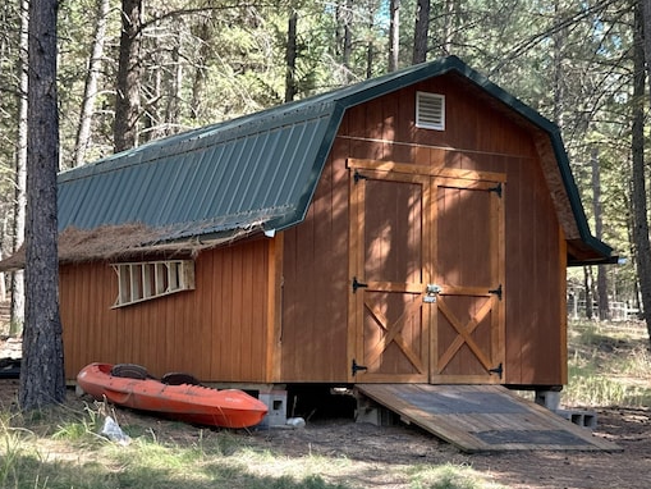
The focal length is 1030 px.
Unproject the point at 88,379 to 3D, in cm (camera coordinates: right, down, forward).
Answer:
(-269, 153, 1171)

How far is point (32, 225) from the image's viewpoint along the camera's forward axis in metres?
10.3

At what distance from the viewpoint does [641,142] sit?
15.3 meters

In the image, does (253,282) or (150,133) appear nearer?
(253,282)

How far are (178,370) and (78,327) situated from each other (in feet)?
10.2

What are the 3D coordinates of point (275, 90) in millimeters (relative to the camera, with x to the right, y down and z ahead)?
(-1062, -3281, 21925)

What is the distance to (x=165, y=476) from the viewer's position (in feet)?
25.1

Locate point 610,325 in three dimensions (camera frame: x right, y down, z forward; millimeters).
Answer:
(8566, 2439, 30968)

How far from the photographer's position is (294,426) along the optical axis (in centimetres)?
1098

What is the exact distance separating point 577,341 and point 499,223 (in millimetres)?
14730

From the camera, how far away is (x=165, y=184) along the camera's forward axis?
44.1 feet

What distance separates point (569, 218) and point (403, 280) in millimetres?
2355

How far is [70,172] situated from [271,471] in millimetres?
9827

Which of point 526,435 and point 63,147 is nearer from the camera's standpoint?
point 526,435

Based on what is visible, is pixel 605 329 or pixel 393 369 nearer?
pixel 393 369

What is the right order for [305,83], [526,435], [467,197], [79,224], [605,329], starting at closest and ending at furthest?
1. [526,435]
2. [467,197]
3. [79,224]
4. [305,83]
5. [605,329]

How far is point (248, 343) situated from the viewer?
11.3 meters

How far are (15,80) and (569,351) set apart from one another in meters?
14.8

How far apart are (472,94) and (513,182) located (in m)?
1.20

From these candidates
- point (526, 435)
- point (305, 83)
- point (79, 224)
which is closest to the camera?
point (526, 435)

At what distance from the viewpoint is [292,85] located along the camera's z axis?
2138cm

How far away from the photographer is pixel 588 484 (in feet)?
27.9

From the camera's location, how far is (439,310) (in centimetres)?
1200
